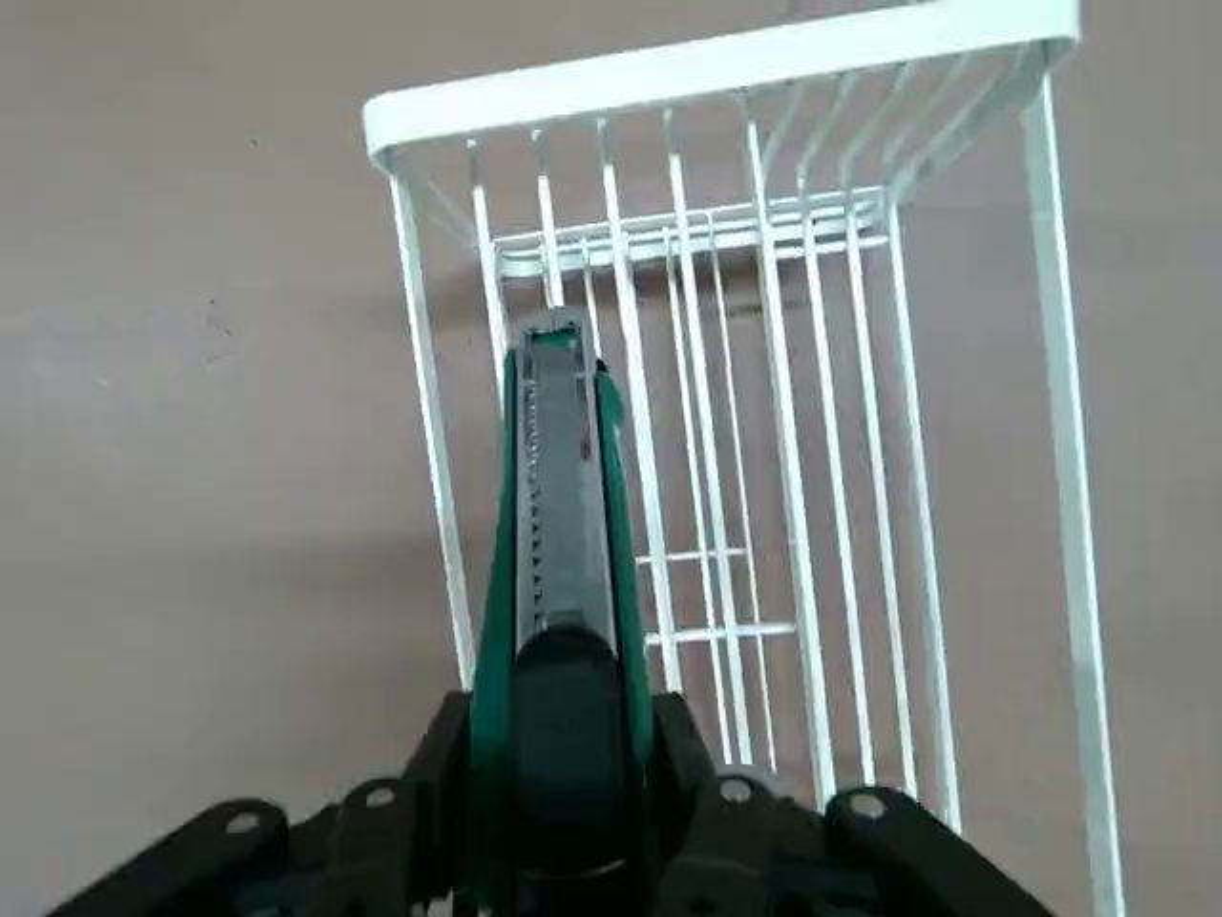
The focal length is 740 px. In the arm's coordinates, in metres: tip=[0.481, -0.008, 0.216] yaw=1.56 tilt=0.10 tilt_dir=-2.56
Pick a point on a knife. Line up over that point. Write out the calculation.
Knife: pixel (558, 514)
Spot straight below the gripper: (572, 720)
Offset right in the image: about -0.003 m
Offset up in the image: about 0.043 m
Image right, in the arm's axes = (cos(yaw), sin(yaw)) = (cos(1.56), sin(1.56)) = (0.011, 1.000)
Image up, in the arm's axes = (-sin(yaw), cos(yaw)) = (-1.000, 0.011)
Move = offset right * image right + offset up * image up = -0.003 * (0.011, 1.000) + 0.043 * (-1.000, 0.011) = (-0.043, -0.003) m
New position = tip + move = (0.481, -0.008) + (-0.043, -0.003) = (0.438, -0.011) m
Distance to move = sqrt((-0.043)^2 + (-0.003)^2) = 0.043 m
Lined up before moving (within 0.02 m)? 0.043 >= 0.02, so no
